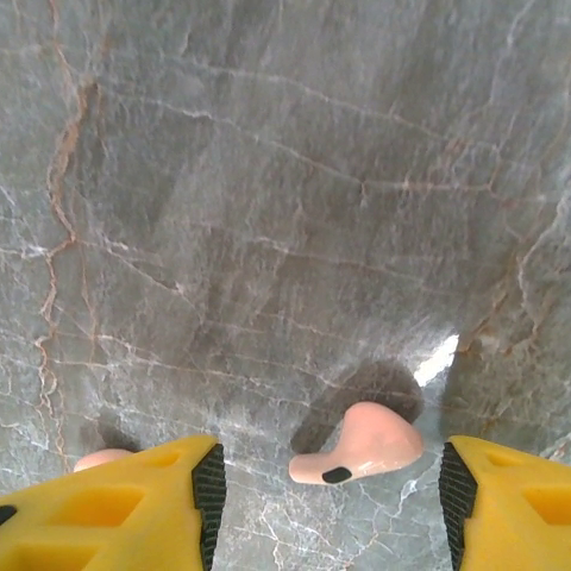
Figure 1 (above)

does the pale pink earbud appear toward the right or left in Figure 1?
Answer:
Right
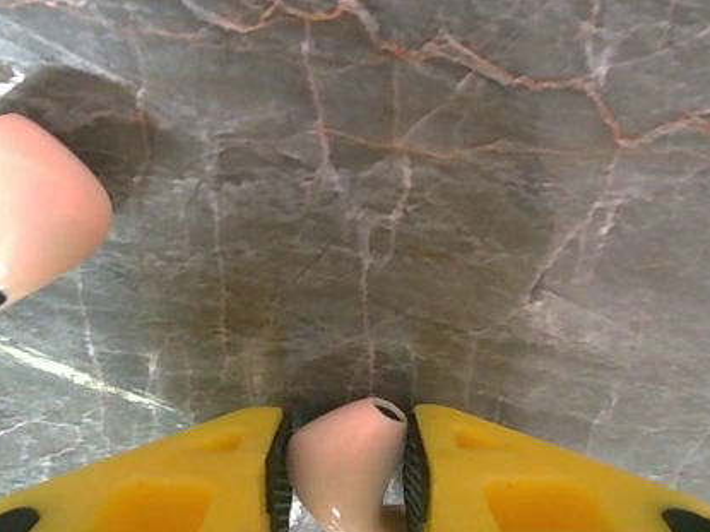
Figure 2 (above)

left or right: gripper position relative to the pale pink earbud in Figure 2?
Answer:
Right
